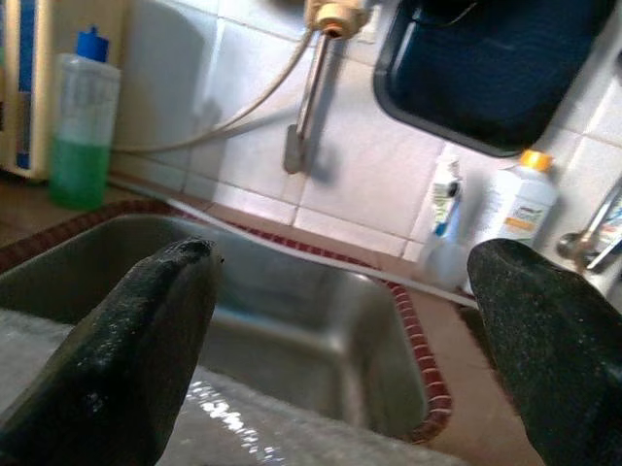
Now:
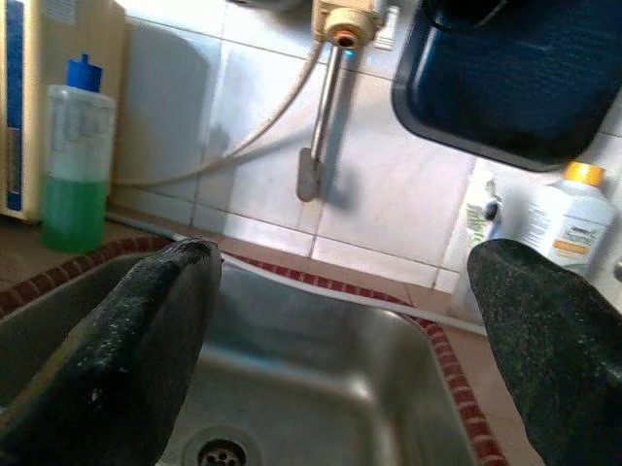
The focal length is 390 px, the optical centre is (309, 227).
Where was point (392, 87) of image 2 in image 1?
[373, 73]
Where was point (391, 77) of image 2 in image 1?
[373, 63]
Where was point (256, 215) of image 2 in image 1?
[243, 184]
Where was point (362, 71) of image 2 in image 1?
[347, 56]
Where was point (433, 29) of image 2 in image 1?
[412, 23]
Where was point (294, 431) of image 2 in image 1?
[274, 375]
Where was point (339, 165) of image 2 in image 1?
[322, 142]
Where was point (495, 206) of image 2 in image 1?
[455, 184]
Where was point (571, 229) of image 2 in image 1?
[521, 208]
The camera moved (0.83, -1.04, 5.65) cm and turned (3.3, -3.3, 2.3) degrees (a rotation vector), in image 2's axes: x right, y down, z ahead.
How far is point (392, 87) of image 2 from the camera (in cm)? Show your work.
Same point in image 1: (373, 73)
Lens distortion: small
Corrected for the turn = (373, 73) rotated by (-3.3, 3.3, -2.3) degrees = (389, 94)
Parallax in y = 94 - 87 = 7 px, too small to triangulate
Depth by eye ≈ 52.0 cm
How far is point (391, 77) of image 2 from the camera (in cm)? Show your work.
Same point in image 1: (373, 63)
Lens distortion: small
Corrected for the turn = (373, 63) rotated by (-3.3, 3.3, -2.3) degrees = (388, 84)
Parallax in y = 84 - 77 = 7 px, too small to triangulate
Depth by eye ≈ 52.4 cm
